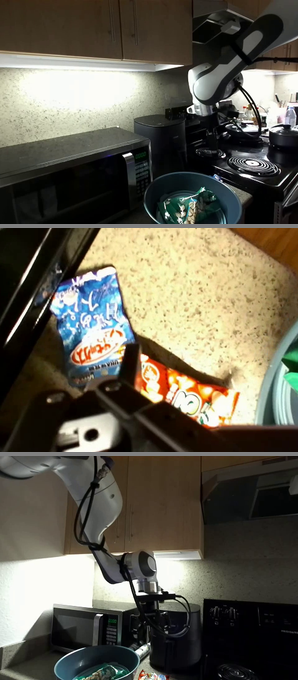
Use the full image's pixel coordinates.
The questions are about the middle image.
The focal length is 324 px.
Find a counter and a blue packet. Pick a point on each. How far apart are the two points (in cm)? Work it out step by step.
Counter: pixel (191, 261), depth: about 35.5 cm
Blue packet: pixel (91, 319), depth: about 35.4 cm
Difference across the image: about 12.6 cm
Depth difference = 35.5 - 35.4 = 0.1 cm
Distance = sqrt(difference across the image^2 + depth difference^2) = sqrt(12.6^2 + 0.1^2) = 12.6 cm
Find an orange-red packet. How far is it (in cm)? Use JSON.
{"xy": [191, 395], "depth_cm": 36.3}
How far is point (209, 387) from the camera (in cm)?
36.3
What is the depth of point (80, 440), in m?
0.113
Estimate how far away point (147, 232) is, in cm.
35.2
